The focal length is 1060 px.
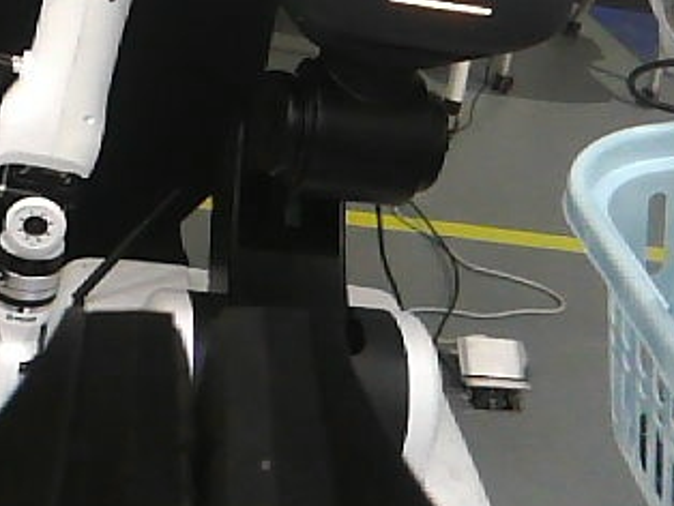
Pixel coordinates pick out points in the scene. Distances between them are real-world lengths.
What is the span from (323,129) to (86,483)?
0.791 m

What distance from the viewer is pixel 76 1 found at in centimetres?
78.9

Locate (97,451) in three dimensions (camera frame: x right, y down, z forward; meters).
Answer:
(-0.021, 0.017, 0.093)

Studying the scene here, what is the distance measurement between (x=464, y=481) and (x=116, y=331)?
3.432 feet

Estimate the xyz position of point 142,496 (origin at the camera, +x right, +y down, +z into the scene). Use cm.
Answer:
(-1.6, 2.0, 8.9)

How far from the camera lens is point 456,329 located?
6.316 ft

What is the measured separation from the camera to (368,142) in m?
0.882

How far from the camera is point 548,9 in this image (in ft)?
2.572

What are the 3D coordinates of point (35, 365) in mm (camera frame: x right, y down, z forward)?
(-31, 12, 110)

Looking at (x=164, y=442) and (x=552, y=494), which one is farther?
(x=552, y=494)

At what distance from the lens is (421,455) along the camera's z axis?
3.477 ft

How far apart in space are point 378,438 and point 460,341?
1704mm

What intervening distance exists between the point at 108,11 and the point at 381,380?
44.3cm

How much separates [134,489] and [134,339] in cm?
2.2

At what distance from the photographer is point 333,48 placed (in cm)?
83.8

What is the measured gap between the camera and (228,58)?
1105 mm

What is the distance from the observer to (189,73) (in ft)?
3.647

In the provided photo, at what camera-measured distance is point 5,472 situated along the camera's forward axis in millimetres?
88

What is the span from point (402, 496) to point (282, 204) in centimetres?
100.0
